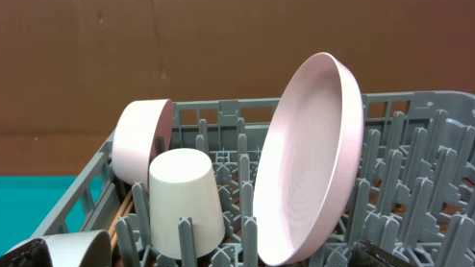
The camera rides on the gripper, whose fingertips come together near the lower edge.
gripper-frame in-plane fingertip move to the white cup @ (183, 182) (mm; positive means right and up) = (-14, -67)
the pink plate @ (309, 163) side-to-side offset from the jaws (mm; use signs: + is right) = 103
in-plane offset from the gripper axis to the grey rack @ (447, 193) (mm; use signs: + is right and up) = (286, -130)
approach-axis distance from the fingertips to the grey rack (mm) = 230
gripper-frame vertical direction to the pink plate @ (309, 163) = down
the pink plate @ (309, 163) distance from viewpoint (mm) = 292
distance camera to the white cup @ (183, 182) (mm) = 260
